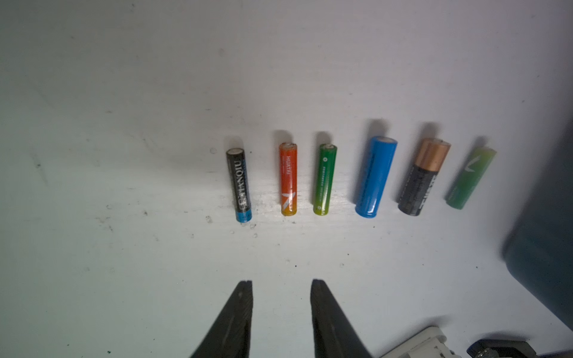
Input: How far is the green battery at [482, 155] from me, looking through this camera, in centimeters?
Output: 13.0 centimeters
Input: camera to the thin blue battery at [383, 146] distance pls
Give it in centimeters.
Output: 11.3 centimeters
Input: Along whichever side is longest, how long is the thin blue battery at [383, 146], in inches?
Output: 1.9 inches
